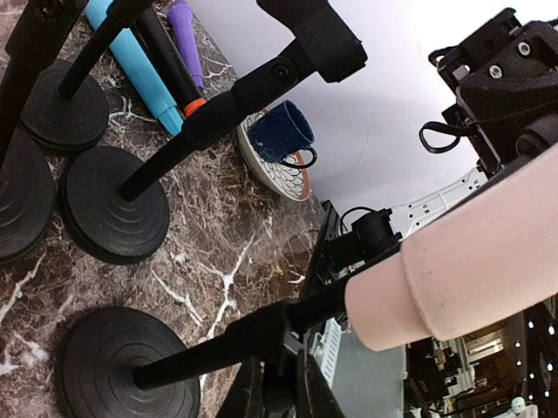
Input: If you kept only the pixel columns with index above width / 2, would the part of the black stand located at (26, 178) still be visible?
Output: no
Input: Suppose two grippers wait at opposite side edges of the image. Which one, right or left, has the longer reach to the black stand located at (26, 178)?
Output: right
